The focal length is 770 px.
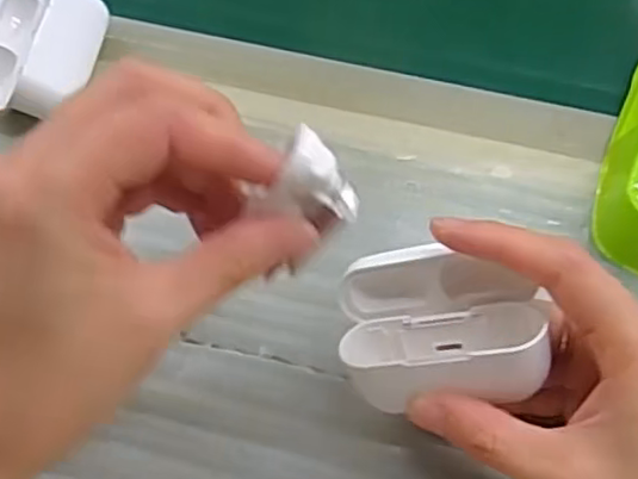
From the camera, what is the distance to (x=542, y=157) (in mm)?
321

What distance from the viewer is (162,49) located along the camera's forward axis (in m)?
0.35

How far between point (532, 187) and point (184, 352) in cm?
15.2

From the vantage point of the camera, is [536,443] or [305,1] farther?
[305,1]

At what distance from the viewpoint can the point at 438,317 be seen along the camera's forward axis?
0.26 metres

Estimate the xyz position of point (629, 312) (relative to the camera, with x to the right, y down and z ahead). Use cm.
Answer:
(8.8, 2.1, 22.1)

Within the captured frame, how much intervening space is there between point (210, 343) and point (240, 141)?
0.12m

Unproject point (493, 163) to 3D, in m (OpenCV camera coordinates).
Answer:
(0.072, -0.031, 0.319)

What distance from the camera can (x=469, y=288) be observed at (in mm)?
254

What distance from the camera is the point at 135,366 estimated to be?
0.653ft

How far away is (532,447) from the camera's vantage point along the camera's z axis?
8.97 inches

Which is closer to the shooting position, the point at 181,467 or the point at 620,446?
the point at 620,446

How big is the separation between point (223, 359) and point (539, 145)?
15.9 cm

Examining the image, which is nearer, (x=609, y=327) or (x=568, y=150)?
(x=609, y=327)

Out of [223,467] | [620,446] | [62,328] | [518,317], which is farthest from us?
[223,467]

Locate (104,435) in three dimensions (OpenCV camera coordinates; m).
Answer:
(-0.079, 0.072, 0.277)

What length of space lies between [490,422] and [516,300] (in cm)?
4.1

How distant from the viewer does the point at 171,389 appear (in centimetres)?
28.3

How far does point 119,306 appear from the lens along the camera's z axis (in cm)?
19.1

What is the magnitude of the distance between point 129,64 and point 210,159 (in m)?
0.04

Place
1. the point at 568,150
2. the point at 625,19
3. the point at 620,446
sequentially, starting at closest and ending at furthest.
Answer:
the point at 620,446 → the point at 568,150 → the point at 625,19

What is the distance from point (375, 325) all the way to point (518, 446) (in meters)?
0.06

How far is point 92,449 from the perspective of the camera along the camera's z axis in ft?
0.91
